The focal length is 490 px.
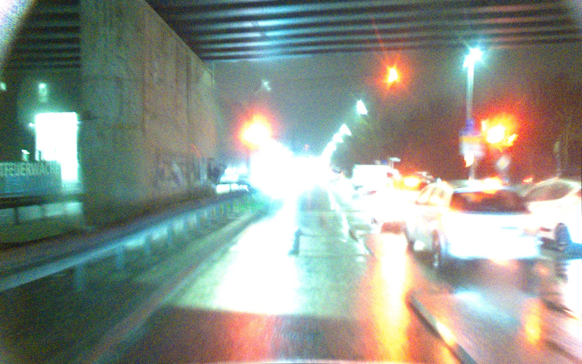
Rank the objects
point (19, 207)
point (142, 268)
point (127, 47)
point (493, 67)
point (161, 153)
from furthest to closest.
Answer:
1. point (493, 67)
2. point (19, 207)
3. point (161, 153)
4. point (127, 47)
5. point (142, 268)

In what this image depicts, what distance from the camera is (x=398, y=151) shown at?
60102 mm

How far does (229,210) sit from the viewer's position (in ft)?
59.4

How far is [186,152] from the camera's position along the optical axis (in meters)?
12.9

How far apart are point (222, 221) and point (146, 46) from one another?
223 inches

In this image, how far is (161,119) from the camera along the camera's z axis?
1076 centimetres

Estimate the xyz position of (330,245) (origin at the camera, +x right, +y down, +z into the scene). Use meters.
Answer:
(0.74, 1.35, 10.38)

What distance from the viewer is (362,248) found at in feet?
32.8

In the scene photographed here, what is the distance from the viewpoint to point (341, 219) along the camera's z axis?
657 inches

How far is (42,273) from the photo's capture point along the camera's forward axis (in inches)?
165

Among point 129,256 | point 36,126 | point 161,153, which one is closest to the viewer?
point 129,256

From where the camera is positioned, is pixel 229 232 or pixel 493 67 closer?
pixel 229 232

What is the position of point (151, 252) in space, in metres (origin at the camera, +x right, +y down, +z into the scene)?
(-2.46, 1.20, 8.34)

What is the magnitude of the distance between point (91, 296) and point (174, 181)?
6.50m

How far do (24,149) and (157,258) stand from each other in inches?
2328

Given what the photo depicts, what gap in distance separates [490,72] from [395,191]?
29.2m

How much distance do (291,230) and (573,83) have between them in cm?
6680

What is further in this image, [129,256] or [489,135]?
[489,135]

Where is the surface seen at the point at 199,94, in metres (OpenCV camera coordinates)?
(-2.90, -2.43, 14.85)

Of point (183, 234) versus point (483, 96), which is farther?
point (483, 96)

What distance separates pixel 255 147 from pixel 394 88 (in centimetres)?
707

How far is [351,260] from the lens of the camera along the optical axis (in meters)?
8.76

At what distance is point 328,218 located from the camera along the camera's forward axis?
55.7 feet
